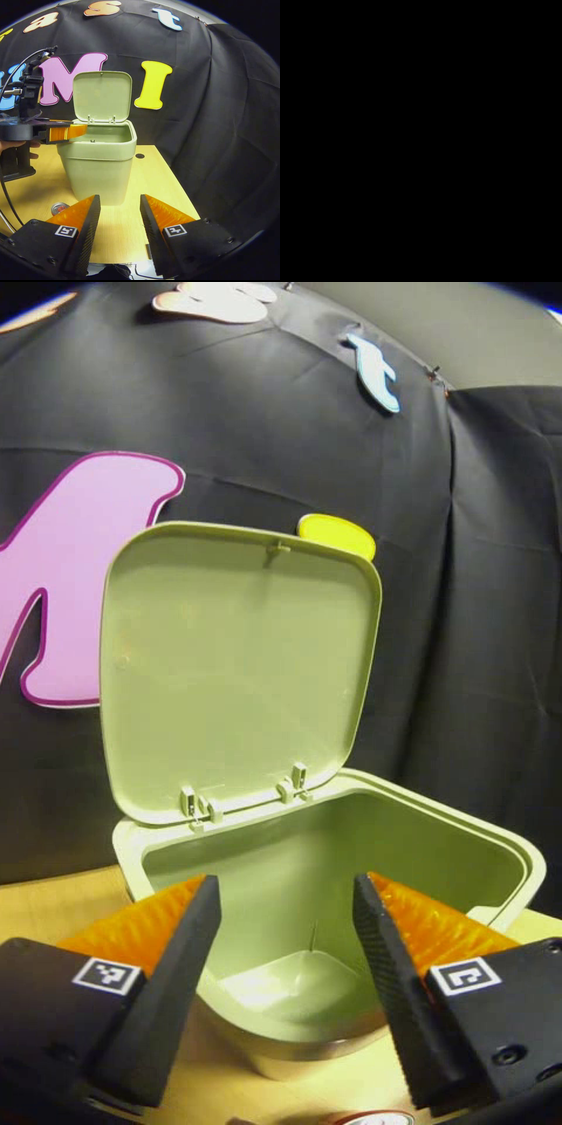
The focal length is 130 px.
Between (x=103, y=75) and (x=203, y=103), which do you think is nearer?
(x=103, y=75)

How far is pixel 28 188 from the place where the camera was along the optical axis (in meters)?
0.32

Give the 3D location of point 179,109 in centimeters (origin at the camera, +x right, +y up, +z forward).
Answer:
(24.3, 20.4, 70.0)

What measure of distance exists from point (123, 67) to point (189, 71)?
0.37 m

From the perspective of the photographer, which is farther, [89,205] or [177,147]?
[177,147]

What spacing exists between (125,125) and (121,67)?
33.7 centimetres

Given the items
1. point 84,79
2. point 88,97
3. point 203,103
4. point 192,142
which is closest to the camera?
point 84,79

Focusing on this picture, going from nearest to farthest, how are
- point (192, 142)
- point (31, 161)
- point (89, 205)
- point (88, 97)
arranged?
point (89, 205)
point (88, 97)
point (31, 161)
point (192, 142)

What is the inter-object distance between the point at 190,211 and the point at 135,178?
288 mm

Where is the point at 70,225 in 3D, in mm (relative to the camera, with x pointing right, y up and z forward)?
(-54, -82, 68)

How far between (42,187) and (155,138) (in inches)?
27.97

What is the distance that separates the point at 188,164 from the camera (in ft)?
2.67

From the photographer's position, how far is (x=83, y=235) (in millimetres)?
58

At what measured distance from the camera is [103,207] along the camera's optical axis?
35.0 cm

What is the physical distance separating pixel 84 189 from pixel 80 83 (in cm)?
37.7

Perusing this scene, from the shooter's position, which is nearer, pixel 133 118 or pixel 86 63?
pixel 86 63

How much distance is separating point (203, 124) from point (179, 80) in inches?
12.63

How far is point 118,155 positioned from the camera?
0.27 m

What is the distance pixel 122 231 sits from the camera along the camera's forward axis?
273 millimetres

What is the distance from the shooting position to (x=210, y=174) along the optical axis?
2.179ft

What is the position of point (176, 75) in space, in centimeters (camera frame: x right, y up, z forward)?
(20.7, 38.6, 56.6)

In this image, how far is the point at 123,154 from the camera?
0.27 metres

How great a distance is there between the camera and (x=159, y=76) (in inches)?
21.74
